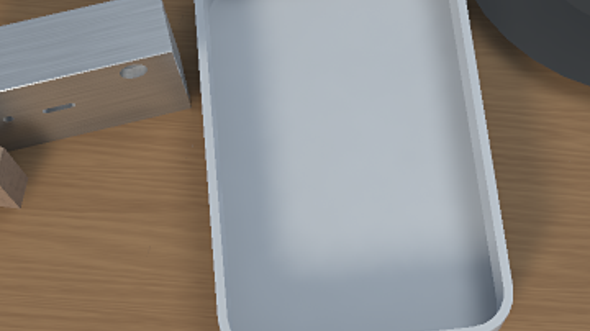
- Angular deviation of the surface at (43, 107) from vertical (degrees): 1°
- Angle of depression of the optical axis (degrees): 68°
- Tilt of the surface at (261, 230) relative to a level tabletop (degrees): 0°
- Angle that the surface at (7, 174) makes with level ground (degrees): 90°
